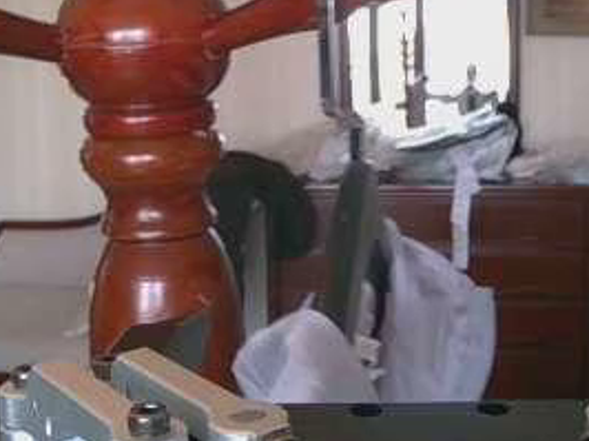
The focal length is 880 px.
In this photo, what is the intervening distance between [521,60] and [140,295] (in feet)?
10.336

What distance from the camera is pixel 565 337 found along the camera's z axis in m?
3.070

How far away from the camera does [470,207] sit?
9.803 ft

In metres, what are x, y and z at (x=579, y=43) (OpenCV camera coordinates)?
(1.131, -0.701, 3.332)

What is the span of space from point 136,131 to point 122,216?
0.044 m

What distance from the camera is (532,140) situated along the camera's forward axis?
3.434 meters

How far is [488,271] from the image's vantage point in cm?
304.6

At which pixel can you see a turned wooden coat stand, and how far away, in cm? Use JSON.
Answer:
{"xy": [120, 5], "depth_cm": 41.5}

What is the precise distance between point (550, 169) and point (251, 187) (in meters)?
1.046

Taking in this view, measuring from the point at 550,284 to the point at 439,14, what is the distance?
1.127 metres

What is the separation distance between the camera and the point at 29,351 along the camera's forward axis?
3.049 m

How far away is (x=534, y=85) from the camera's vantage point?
133.45 inches

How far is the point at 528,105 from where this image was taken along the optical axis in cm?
340.9

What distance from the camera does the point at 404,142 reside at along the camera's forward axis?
3129mm

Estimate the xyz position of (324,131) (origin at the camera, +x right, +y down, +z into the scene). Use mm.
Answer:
(114, -327, 3182)
